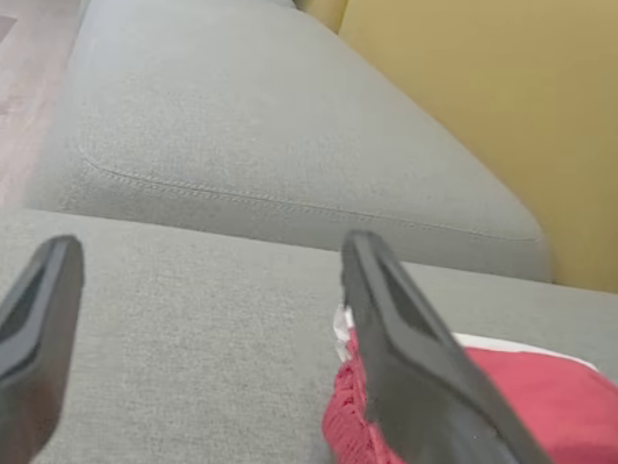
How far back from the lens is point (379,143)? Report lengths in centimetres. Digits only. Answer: 77.5
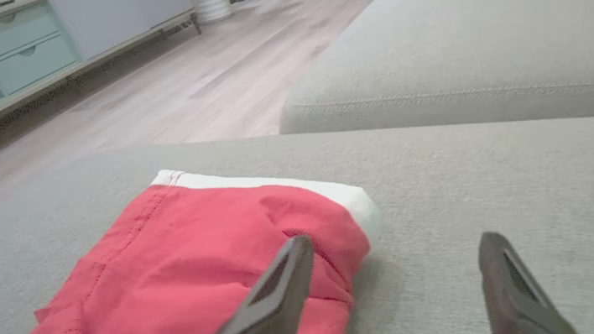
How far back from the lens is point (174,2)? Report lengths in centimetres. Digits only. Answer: 299.4
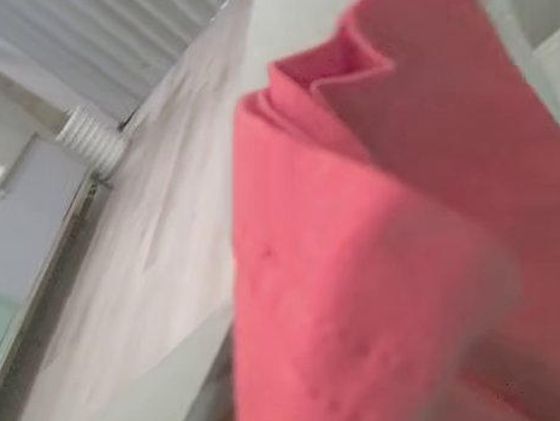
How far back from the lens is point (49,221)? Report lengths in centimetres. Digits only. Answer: 280.1
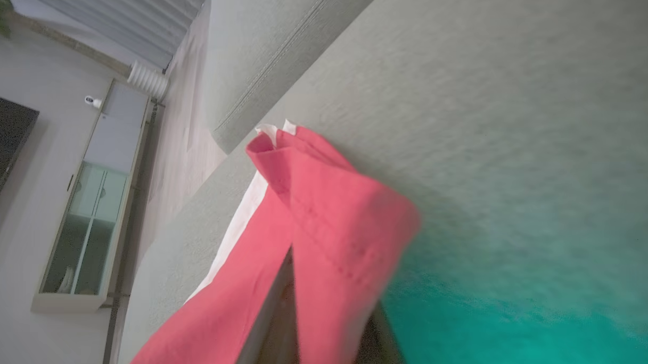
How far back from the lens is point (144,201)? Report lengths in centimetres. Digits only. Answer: 218.2
